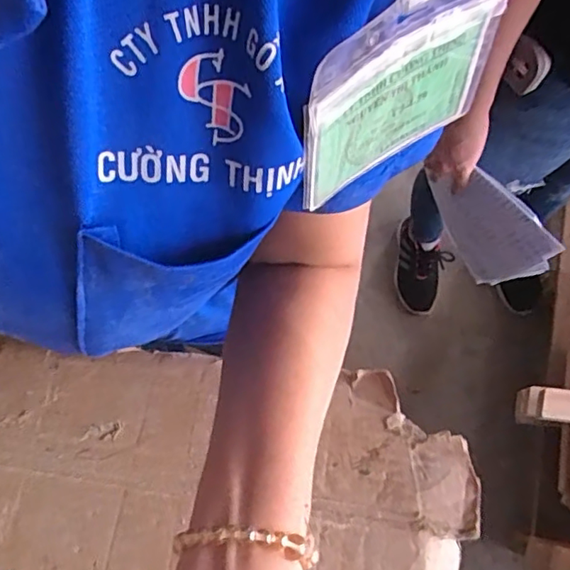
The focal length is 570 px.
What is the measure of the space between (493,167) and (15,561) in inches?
25.93

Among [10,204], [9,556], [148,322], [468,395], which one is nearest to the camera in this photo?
[10,204]

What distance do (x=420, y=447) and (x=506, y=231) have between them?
36.4 centimetres

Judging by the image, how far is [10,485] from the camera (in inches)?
17.32

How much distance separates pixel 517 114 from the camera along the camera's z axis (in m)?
0.628

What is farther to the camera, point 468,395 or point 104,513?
point 468,395

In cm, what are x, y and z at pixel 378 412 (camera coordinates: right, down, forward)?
(7.5, 10.2, 45.5)

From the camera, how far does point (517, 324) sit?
48.39 inches

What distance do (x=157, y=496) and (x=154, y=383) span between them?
88 millimetres

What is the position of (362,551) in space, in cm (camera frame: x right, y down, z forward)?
(5.7, 19.5, 41.8)

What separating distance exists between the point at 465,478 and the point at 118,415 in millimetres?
276

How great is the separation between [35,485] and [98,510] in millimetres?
55

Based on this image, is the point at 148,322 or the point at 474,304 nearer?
the point at 148,322

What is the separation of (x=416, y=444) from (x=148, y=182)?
32.3 cm

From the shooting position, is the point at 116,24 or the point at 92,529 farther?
the point at 92,529

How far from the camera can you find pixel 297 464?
27.1 centimetres

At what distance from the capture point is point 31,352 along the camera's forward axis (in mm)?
478

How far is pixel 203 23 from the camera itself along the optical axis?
0.579ft

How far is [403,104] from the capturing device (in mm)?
236

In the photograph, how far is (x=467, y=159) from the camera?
63.6cm

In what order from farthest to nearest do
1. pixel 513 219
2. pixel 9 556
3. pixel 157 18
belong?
pixel 513 219 → pixel 9 556 → pixel 157 18

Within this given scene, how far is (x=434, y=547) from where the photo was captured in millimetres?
425

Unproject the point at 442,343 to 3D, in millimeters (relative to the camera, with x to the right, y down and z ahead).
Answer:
(353, 131, 1283)
